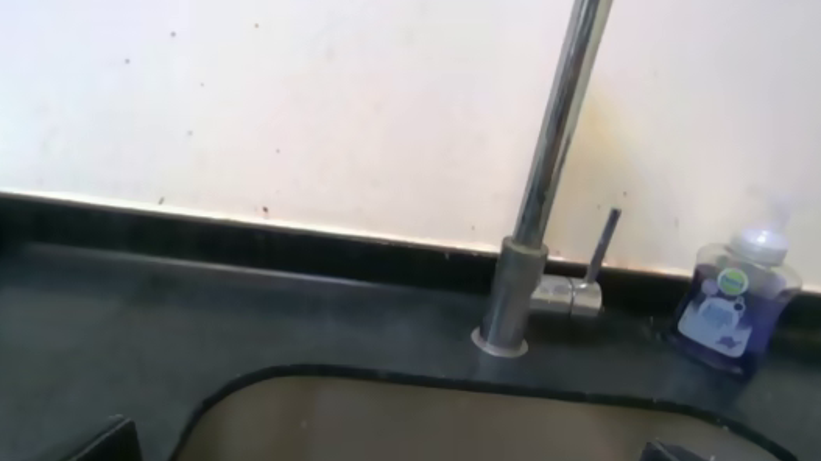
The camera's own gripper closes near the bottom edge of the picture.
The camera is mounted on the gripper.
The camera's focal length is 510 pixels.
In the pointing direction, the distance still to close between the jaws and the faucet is 0.28 metres.
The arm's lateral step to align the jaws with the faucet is 0.10 metres right.
